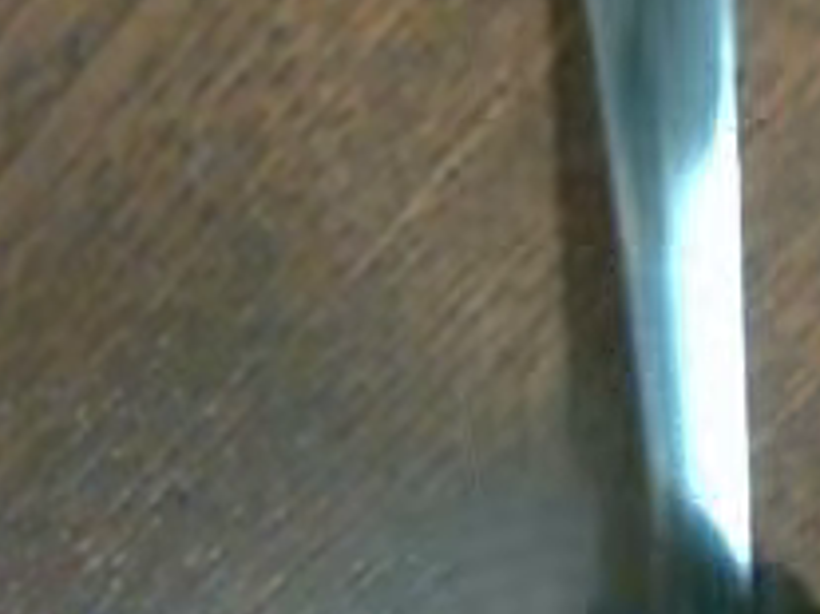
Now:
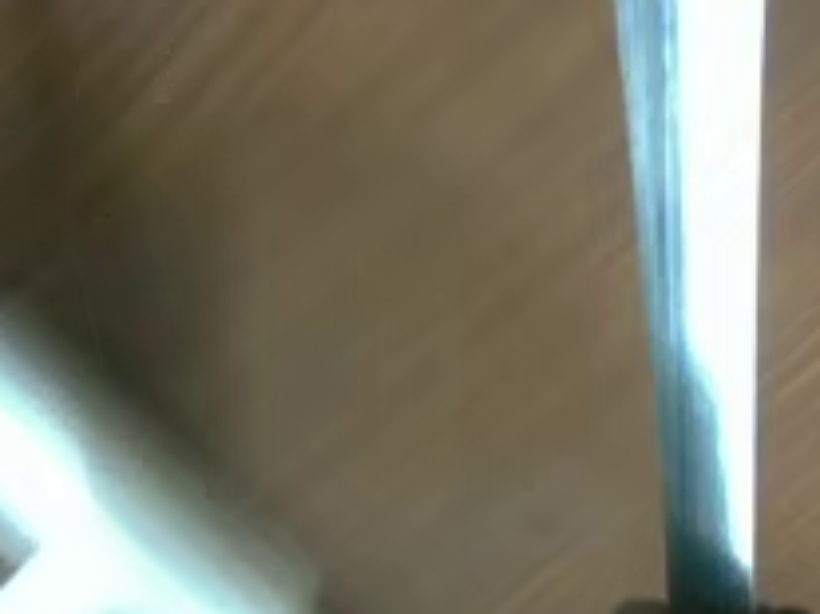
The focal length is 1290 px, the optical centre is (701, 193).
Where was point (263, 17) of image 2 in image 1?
out of view
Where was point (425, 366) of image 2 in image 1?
out of view
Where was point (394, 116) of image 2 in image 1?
out of view
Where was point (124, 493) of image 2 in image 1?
out of view
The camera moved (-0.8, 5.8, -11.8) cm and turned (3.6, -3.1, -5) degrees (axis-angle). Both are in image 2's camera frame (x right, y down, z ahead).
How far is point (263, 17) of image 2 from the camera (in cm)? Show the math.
Match in image 1: out of view, so can't triangulate
Estimated depth ~ 21.8 cm
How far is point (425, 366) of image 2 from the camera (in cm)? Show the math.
Match in image 1: out of view, so can't triangulate
Estimated depth ~ 22.9 cm
